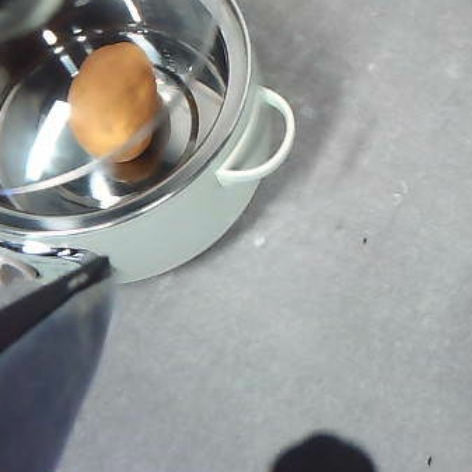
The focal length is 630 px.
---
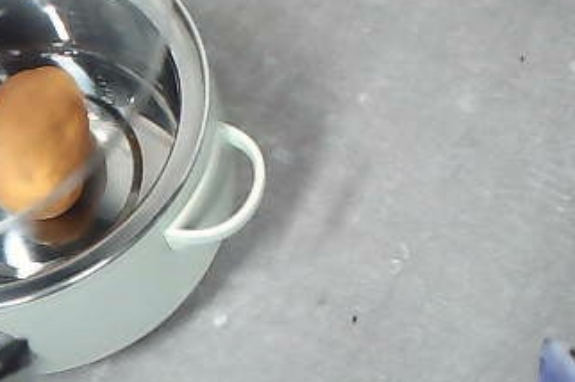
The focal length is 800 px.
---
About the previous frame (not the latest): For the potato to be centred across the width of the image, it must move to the right.
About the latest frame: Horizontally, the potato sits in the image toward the left.
